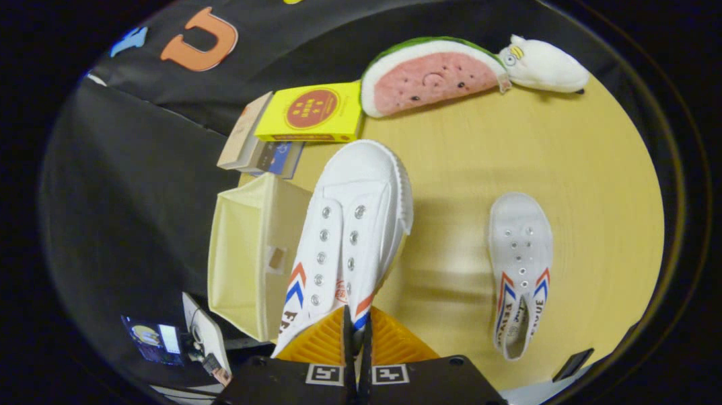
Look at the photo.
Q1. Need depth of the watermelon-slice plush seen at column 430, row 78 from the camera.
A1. ~29 cm

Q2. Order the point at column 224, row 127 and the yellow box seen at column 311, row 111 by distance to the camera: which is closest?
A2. the yellow box seen at column 311, row 111

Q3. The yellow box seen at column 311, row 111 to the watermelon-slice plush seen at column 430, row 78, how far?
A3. ~28 cm

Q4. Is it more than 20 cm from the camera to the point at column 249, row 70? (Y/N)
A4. Y

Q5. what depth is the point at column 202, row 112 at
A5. ~67 cm

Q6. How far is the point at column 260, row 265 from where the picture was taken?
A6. ~24 cm

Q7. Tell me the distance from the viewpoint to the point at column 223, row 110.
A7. ~69 cm

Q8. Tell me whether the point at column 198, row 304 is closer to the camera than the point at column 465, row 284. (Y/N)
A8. N

